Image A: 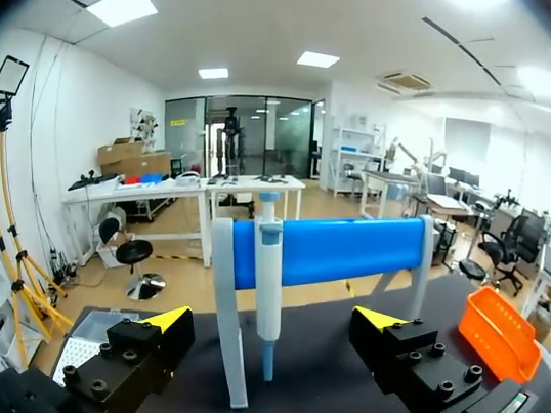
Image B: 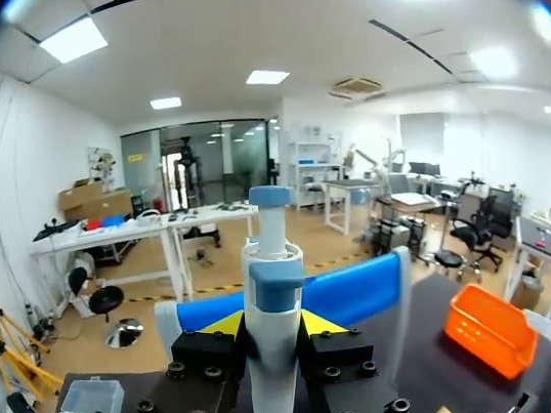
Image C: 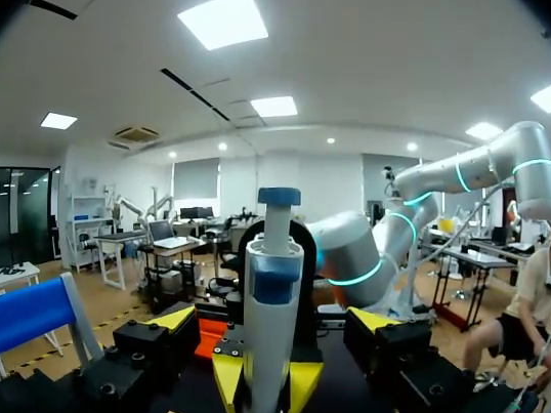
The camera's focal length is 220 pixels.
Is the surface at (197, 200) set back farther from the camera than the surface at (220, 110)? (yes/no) yes
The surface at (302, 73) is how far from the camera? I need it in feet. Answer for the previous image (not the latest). around 10.3 feet
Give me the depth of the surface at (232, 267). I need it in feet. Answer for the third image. around 7.5 feet
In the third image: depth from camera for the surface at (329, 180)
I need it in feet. around 16.9 feet
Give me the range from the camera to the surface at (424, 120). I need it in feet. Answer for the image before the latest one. around 14.4 feet
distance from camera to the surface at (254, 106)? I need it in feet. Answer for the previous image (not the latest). around 17.1 feet
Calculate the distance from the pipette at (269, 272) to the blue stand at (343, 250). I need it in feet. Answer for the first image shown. around 0.3 feet
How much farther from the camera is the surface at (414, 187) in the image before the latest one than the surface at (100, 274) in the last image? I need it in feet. 5.3 feet
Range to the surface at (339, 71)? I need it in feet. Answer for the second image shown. around 9.7 feet
